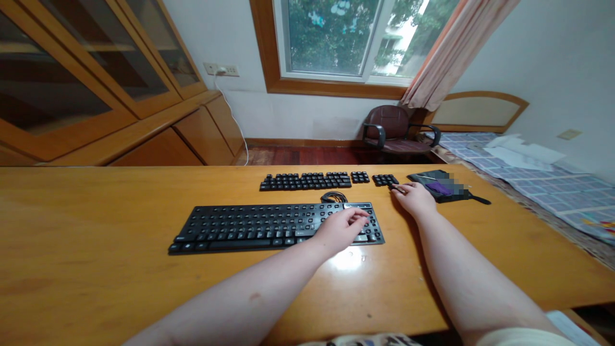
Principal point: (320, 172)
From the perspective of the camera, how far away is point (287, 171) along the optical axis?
1.657 ft

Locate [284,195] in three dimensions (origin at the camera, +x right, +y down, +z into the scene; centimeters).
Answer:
(-9.9, 8.4, 41.8)

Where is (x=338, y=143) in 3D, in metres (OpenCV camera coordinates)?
(0.238, -0.492, 1.885)

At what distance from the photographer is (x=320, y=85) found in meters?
1.361

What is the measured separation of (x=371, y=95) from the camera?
147.3cm

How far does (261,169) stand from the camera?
507 mm

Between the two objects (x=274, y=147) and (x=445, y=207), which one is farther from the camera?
(x=274, y=147)

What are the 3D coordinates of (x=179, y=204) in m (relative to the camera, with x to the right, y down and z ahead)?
(-0.342, 0.101, 0.364)

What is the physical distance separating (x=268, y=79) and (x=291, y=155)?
91.3 cm

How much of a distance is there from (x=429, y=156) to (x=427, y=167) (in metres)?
1.231

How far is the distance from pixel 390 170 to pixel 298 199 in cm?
37.4

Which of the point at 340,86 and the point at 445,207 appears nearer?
the point at 445,207

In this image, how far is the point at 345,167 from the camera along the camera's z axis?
1.785ft

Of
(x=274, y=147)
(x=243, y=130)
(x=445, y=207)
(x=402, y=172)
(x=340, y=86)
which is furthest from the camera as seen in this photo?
(x=274, y=147)

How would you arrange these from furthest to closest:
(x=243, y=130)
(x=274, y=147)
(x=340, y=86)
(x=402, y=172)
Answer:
(x=274, y=147), (x=243, y=130), (x=340, y=86), (x=402, y=172)

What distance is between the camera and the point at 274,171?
19.69 inches

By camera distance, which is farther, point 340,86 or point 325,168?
point 340,86

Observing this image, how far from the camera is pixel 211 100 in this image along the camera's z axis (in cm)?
111.5

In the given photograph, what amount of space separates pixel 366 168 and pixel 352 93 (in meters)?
1.337

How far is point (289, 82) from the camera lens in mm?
1306

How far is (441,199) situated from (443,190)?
0.118 ft

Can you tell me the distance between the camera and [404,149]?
1.262 metres

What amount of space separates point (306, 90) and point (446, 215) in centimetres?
159.6
